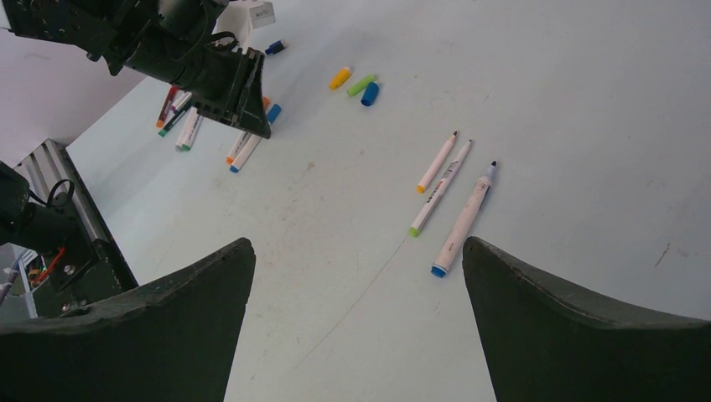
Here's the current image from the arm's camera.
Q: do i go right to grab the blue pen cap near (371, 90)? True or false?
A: True.
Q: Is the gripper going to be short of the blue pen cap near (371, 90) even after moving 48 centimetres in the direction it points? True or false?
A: False.
